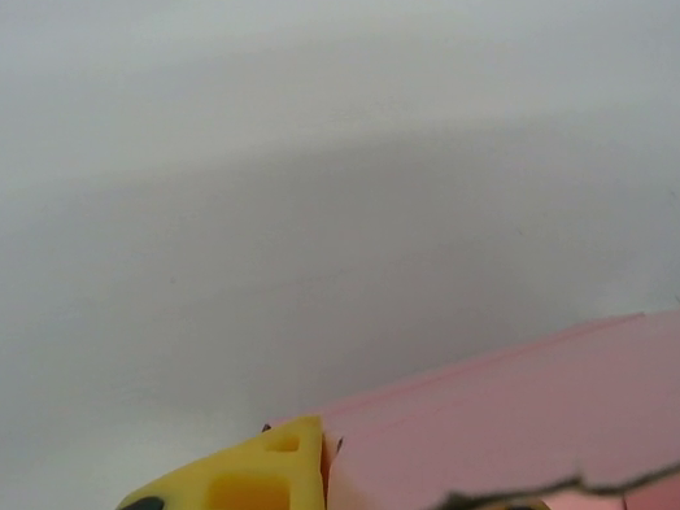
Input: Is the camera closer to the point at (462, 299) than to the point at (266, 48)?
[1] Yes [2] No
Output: 1
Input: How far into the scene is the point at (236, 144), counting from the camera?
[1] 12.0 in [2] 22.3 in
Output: 1
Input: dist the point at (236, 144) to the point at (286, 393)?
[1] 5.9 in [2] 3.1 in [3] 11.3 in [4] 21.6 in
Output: 1
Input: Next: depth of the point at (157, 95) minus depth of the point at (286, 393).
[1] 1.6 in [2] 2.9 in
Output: 2
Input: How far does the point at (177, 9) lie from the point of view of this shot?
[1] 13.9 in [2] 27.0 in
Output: 1
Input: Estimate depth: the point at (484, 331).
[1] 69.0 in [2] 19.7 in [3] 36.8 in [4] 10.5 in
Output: 4
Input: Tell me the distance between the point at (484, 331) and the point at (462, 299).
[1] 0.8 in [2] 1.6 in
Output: 1
